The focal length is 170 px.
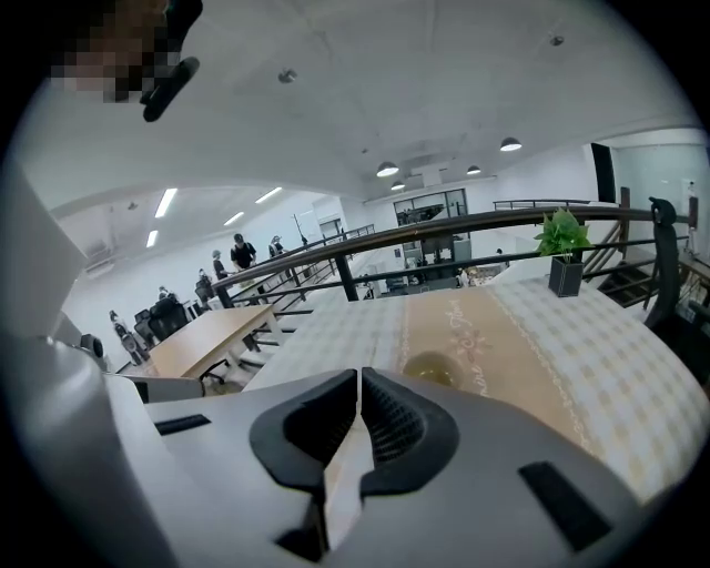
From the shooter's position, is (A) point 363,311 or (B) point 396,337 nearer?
(B) point 396,337

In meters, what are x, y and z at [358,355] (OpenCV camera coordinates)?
(-0.002, 0.193, 0.437)

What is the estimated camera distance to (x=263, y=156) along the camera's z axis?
6.188ft

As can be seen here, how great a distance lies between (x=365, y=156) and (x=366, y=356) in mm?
4973

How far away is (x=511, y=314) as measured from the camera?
388 mm

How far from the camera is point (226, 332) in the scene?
83.2cm

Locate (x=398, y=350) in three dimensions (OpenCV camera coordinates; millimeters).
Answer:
(102, 171, 416)

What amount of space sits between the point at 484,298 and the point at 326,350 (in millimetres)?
554

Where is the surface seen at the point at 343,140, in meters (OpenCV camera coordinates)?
(-0.353, -3.108, 2.932)

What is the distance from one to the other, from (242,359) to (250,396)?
215.4 centimetres

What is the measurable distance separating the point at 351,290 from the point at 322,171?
3.454m

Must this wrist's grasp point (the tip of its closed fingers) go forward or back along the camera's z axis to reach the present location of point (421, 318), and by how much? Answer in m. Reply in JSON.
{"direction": "forward", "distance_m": 0.404}

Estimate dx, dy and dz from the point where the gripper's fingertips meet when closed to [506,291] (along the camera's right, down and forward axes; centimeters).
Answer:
(54.1, -3.0, 38.9)

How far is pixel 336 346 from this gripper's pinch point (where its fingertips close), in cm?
41.6

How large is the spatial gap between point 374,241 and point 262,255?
5.121 metres

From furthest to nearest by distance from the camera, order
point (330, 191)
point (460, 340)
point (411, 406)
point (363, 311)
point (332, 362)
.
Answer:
point (330, 191)
point (363, 311)
point (332, 362)
point (460, 340)
point (411, 406)

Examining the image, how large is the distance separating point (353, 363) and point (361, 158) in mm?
4985

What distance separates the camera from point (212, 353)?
0.670m

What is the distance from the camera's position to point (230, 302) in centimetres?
142.2

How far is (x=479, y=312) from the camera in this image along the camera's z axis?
449 millimetres

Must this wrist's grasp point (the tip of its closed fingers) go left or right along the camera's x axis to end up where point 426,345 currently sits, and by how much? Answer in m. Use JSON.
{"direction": "right", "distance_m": 0.179}

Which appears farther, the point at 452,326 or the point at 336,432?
the point at 452,326

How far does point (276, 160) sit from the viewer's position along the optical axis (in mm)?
2121

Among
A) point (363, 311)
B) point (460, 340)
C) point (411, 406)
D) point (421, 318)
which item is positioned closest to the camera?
point (411, 406)

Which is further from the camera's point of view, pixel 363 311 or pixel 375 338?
pixel 363 311

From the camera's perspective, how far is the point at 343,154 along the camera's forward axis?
349.6 centimetres

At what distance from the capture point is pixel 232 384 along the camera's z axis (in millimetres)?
1360
